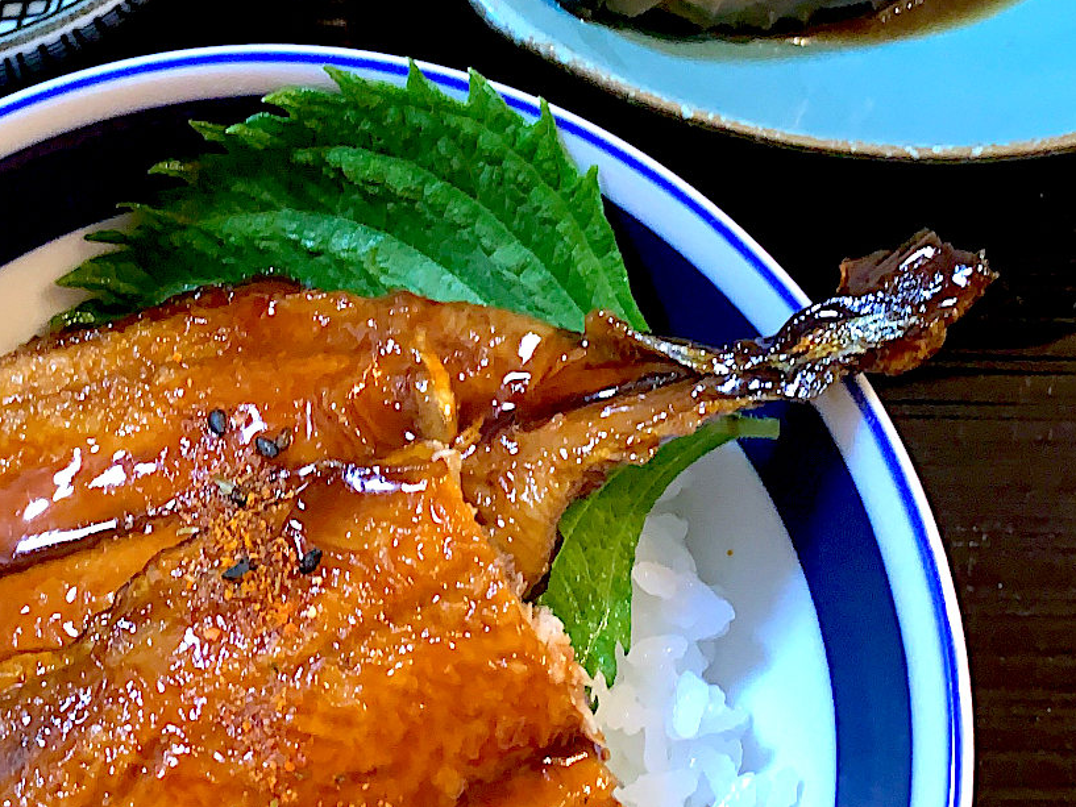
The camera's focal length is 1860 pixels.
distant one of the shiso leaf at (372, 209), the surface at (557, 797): the shiso leaf at (372, 209)
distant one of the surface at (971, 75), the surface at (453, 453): the surface at (971, 75)
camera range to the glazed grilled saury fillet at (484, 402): 16 centimetres
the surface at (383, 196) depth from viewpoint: 18 centimetres
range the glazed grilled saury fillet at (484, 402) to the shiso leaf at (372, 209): 3 centimetres
